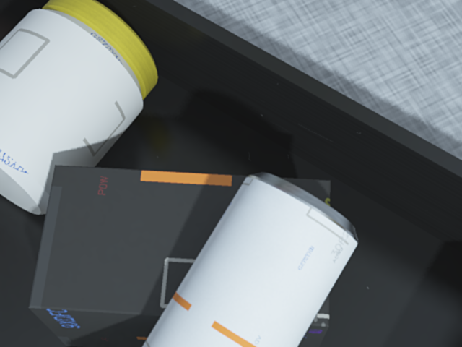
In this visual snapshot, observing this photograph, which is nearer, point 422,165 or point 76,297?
point 76,297

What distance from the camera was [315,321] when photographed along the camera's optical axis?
31.0 cm

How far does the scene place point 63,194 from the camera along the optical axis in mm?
336

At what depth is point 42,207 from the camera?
0.38m

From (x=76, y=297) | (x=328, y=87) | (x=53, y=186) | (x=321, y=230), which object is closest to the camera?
(x=321, y=230)

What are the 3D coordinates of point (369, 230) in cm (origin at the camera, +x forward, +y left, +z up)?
(41.1, -7.8, -3.2)

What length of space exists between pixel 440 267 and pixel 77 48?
0.23 meters

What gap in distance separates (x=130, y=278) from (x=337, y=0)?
255 mm

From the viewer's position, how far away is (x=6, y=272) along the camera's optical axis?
0.40 meters

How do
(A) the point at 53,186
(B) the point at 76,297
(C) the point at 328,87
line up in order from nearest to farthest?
1. (B) the point at 76,297
2. (A) the point at 53,186
3. (C) the point at 328,87

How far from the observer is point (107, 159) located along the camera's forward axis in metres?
0.43

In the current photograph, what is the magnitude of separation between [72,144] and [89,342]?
0.10m

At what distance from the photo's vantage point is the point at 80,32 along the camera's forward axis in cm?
37.3

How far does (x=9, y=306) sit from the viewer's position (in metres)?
0.39

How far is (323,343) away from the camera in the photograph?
38.5 cm

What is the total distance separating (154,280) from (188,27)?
0.14 metres

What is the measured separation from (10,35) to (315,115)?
165mm

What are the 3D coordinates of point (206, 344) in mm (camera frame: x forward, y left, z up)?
(272, 9, -63)

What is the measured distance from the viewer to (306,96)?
37.1 cm

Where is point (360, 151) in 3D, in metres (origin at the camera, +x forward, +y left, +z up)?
(0.383, -0.068, 0.011)

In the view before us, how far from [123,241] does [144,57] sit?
4.49 inches

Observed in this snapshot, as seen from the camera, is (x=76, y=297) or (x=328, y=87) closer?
(x=76, y=297)
